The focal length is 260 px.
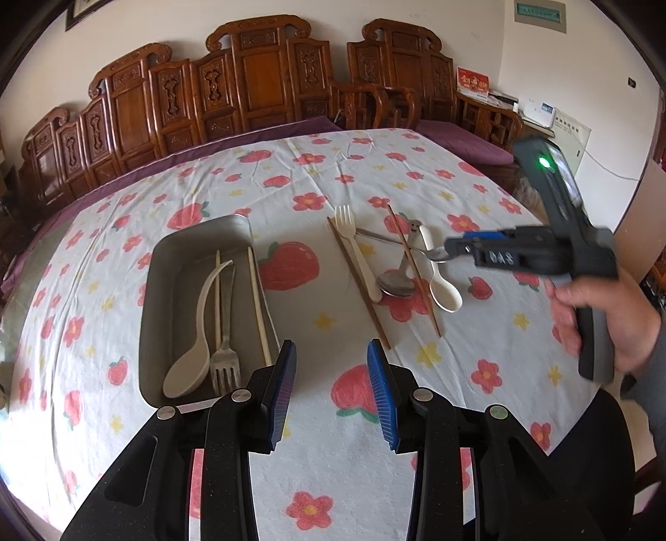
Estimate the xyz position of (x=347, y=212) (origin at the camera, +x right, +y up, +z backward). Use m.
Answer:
(0.021, 0.103, -0.364)

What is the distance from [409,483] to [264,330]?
0.622 feet

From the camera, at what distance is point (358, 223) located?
348mm

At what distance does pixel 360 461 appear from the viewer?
0.163 m

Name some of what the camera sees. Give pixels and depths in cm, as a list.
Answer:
- white spoon (189, 370): 18.5 cm
- metal fork (225, 362): 19.8 cm
- metal tray (195, 245): 28.4 cm

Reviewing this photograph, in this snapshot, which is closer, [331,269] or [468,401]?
[468,401]

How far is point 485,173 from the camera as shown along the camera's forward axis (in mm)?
923

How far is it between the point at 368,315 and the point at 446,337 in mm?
83

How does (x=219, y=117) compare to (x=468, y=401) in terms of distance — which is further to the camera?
(x=219, y=117)

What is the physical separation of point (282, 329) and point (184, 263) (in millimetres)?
166

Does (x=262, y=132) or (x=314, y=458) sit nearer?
(x=314, y=458)

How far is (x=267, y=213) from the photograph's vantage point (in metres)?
0.366

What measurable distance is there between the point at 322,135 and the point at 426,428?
27.99 inches

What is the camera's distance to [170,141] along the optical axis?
3.079ft

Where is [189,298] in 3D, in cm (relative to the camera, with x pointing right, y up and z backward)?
(-16.5, -1.7, -26.3)

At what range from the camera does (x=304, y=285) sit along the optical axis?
0.277 metres

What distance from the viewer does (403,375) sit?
8.9cm

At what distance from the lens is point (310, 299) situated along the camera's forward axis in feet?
0.871
